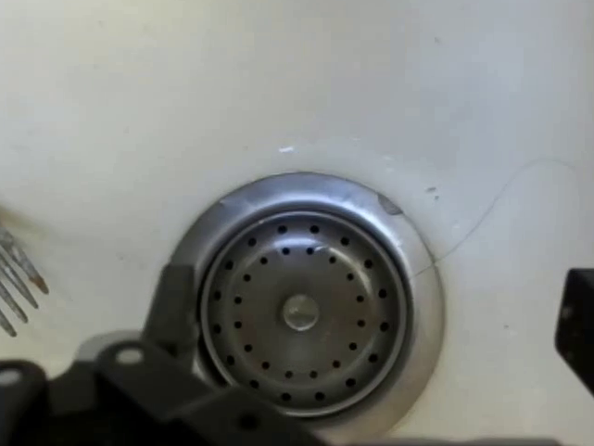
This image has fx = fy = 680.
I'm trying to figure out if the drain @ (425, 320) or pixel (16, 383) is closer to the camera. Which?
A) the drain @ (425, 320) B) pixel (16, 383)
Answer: B
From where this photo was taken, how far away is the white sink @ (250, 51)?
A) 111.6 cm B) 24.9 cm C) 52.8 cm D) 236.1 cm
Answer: B
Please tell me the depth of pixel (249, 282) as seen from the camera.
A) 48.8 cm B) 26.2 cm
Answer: B
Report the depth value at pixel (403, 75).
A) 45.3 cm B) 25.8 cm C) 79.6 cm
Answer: B
